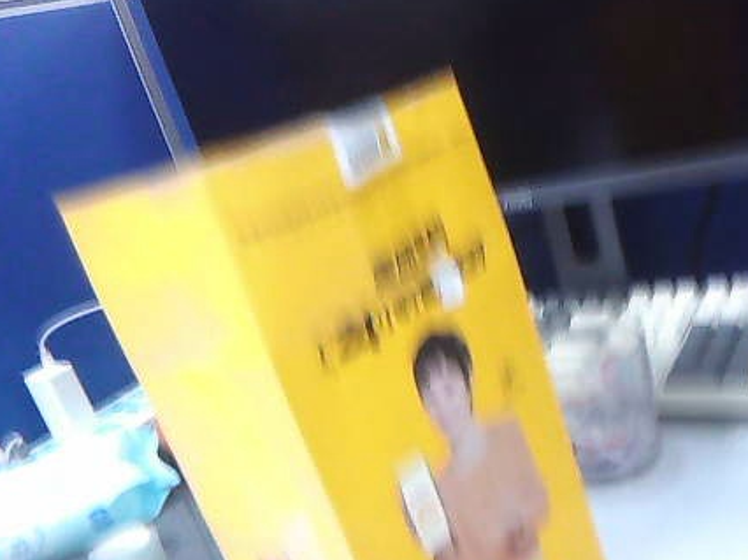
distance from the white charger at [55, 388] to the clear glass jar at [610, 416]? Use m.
0.567
